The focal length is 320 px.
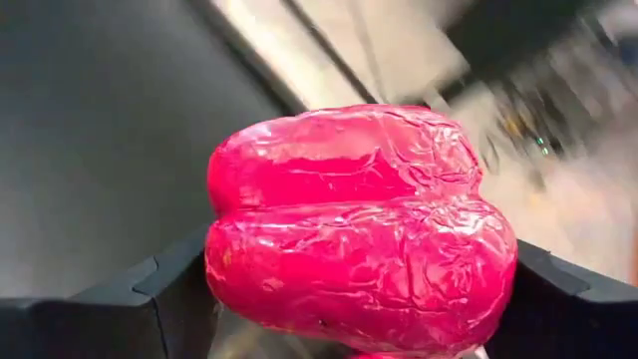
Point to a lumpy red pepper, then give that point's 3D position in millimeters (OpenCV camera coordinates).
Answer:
(359, 239), at (8, 12, 67)

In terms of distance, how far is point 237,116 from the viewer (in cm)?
35.5

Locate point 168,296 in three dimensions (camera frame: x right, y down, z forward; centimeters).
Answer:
(-2.9, 2.3, 6.3)

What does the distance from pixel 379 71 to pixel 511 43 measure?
0.740 metres

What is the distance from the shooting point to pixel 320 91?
1615 mm

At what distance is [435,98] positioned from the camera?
5.379ft

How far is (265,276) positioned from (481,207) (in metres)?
0.049

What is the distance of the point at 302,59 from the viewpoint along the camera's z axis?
1.640 m

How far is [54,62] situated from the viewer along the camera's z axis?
289 millimetres

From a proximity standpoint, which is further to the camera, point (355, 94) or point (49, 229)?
point (355, 94)

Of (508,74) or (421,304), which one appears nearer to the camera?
(421,304)

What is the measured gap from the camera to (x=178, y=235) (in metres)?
0.284

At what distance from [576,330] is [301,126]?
6.9 centimetres

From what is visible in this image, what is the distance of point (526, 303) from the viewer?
7.3 centimetres

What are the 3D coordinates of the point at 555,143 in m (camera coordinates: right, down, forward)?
(1.842, -0.289, 2.543)

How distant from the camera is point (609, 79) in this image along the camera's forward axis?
2.922 metres

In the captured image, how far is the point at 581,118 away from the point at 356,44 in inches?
93.41

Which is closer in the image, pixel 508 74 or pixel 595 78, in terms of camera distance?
pixel 508 74
